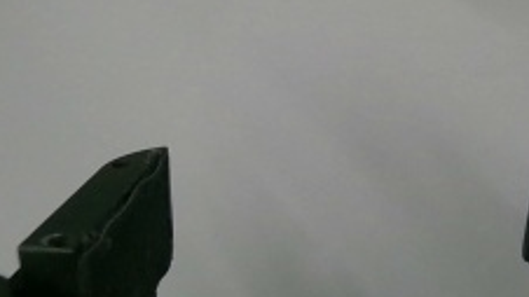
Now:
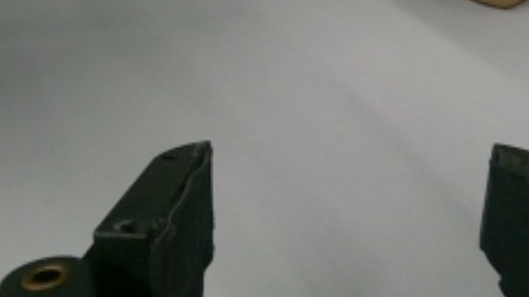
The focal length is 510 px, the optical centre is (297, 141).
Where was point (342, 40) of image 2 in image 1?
out of view
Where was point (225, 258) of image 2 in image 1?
[177, 191]
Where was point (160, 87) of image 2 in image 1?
[107, 13]
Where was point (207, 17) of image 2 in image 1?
out of view
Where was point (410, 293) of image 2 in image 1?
[374, 226]
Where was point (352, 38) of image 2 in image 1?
out of view
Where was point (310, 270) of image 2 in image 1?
[268, 203]
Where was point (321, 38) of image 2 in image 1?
out of view
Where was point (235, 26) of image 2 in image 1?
out of view
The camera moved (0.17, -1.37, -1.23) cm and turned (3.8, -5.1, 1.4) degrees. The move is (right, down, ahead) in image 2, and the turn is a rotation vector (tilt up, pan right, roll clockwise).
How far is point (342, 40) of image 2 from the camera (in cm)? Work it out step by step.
Same point in image 1: out of view, so can't triangulate
Depth ≈ 24.9 cm
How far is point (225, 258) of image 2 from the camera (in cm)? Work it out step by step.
Same point in image 1: (177, 191)
Lens distortion: small
Without the rotation = (177, 191) rotated by (-3.8, 5.1, -1.4) degrees = (225, 227)
Shift in y = 227 - 258 = -31 px
Pixels from centre = 227 - 141 = 86 px
Depth = (focal length · move down - pixels from centre · move ahead) / shift = (510 · (-1.37) - 86 · (-1.23)) / (-31) = (-698.7 - (-105.78)) / (-31) = -592.92 / (-31) = 19.1 cm
